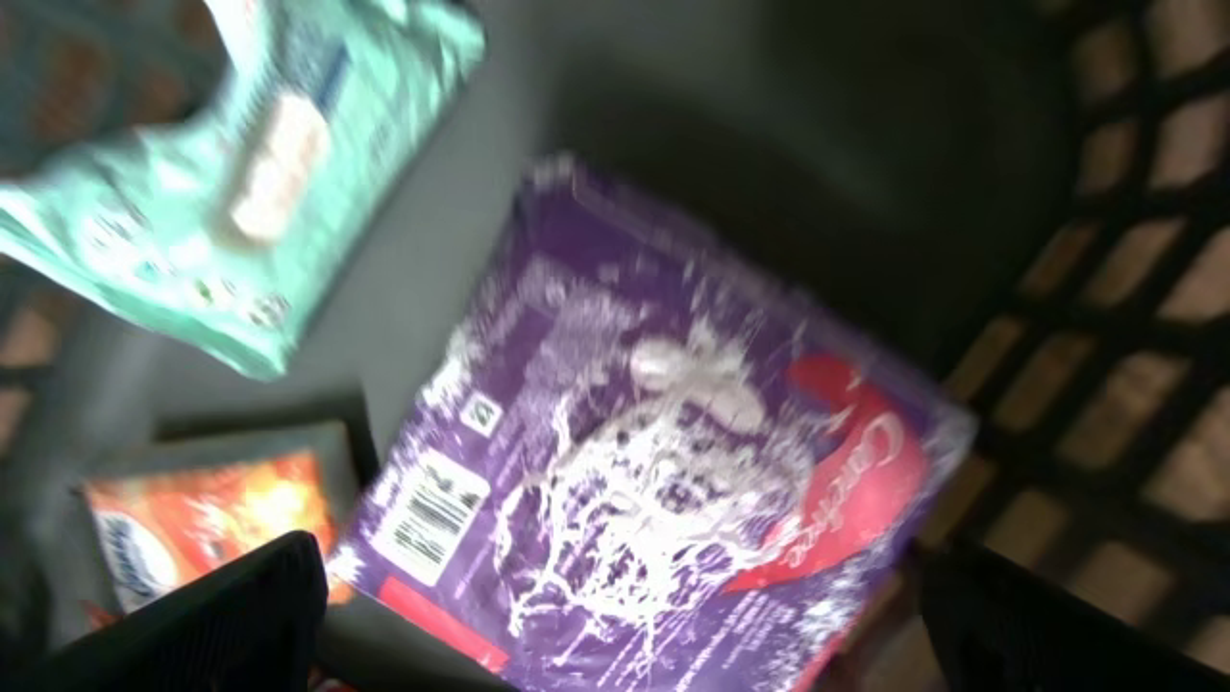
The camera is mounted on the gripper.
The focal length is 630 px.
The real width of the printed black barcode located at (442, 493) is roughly 2 centimeters.
